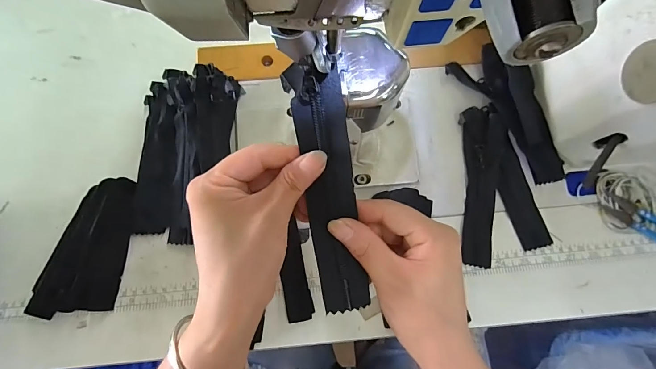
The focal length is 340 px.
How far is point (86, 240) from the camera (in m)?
0.34
